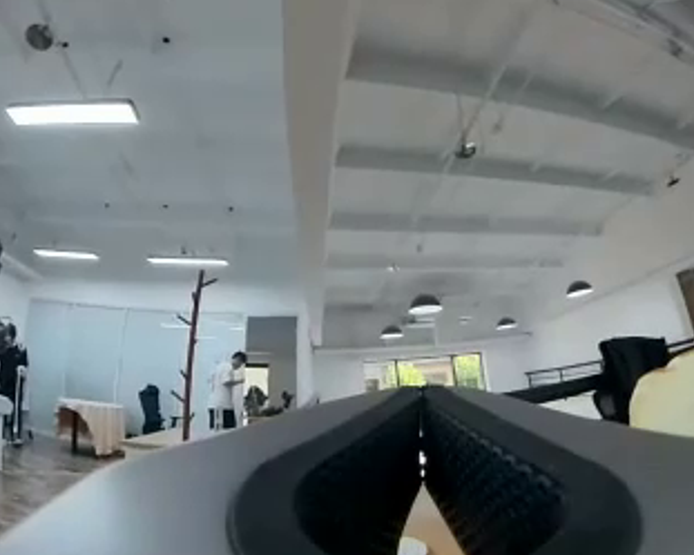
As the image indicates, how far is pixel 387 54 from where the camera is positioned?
2.550 meters

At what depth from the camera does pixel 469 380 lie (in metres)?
6.307

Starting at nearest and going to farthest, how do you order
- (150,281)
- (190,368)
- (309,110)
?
(309,110)
(190,368)
(150,281)

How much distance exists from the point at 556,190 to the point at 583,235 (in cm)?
189.5

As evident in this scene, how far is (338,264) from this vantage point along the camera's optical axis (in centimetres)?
681.1

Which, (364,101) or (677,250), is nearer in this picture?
(364,101)

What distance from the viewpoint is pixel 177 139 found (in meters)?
3.645

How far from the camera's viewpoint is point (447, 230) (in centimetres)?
545.7

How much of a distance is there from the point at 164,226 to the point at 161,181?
55.08 inches

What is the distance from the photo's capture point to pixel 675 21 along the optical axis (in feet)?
4.819

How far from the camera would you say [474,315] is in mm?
6825

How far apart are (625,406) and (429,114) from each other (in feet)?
10.661

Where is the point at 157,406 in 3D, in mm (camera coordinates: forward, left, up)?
(5420, 3181, -2176)

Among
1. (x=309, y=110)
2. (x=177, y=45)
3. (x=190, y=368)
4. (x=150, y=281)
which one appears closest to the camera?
(x=309, y=110)

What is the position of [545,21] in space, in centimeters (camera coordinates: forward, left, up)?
(200.2, -159.1, 215.2)

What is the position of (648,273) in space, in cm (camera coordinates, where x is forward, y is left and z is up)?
(474.7, -551.6, -9.8)

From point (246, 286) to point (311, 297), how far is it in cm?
252.7

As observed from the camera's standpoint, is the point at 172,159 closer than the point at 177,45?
No

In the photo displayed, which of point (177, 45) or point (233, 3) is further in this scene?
point (177, 45)

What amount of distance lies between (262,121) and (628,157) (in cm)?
508.7

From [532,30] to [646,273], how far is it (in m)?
5.290

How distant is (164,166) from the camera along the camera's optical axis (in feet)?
13.535

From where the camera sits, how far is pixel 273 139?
3682mm
